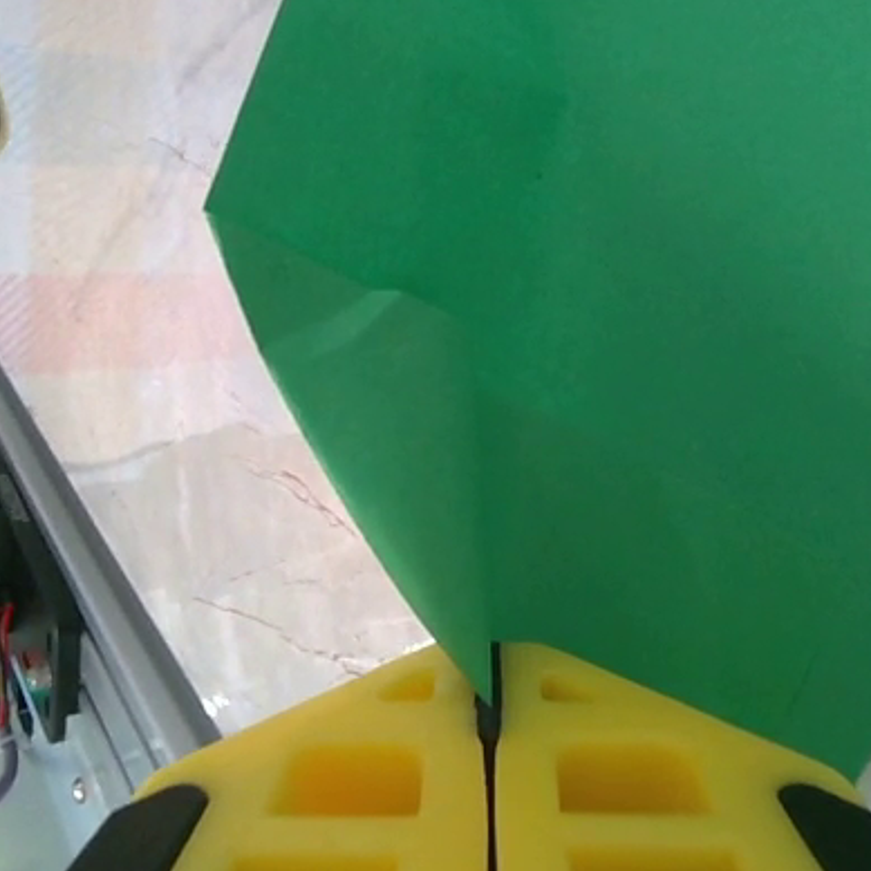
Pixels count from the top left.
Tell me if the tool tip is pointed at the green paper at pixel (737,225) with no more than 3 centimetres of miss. No.
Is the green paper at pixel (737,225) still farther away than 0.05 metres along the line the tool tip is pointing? No.
